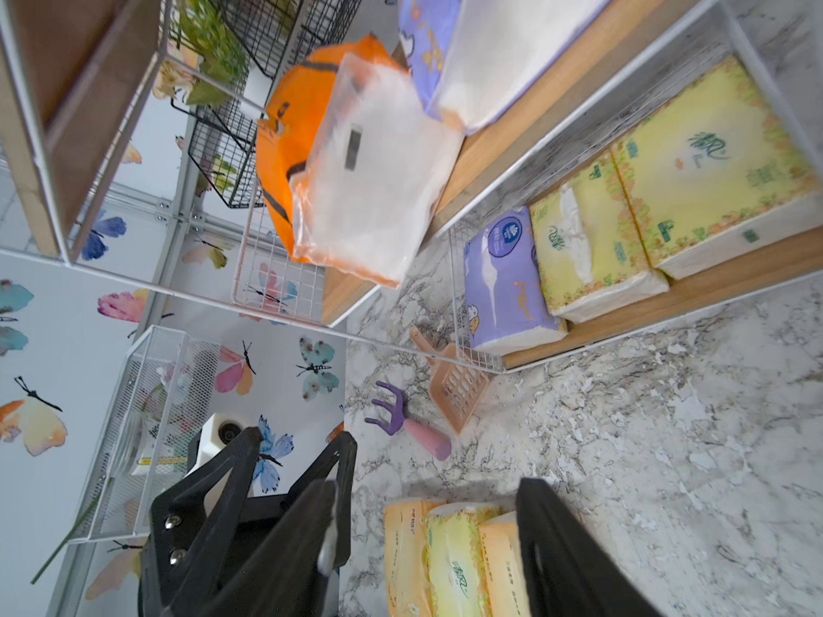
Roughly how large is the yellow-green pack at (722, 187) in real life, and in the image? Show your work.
True size ~ 12.6 cm
Edges: (685, 90), (747, 251)
Size in the image = sqrt((747 - 685)**2 + (251 - 90)**2) = 173 px
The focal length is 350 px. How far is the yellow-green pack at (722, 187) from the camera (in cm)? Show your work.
Depth = focal length * true size / size in the image = 350 * 12.6 / 173 = 25.5 cm
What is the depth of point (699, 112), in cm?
25.9
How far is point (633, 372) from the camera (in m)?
0.317
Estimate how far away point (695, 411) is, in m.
0.275
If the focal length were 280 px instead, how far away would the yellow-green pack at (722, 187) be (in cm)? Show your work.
Depth = focal length * true size / size in the image = 280 * 12.6 / 173 = 20.4 cm
